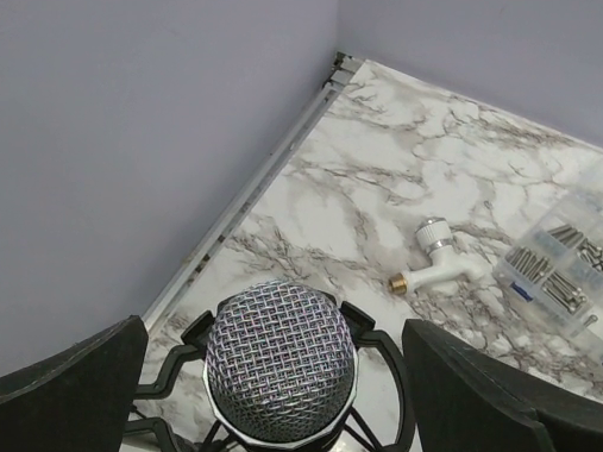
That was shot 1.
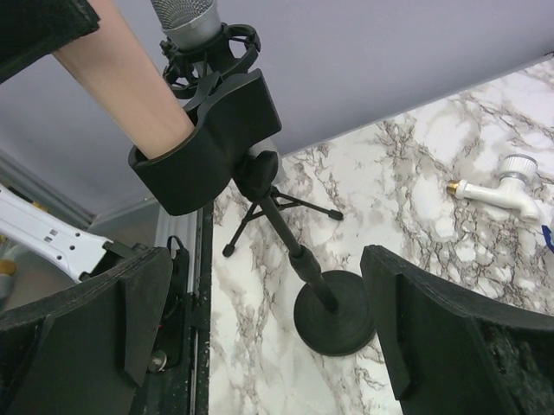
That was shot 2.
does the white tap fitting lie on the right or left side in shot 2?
Right.
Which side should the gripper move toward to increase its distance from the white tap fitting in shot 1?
Left.
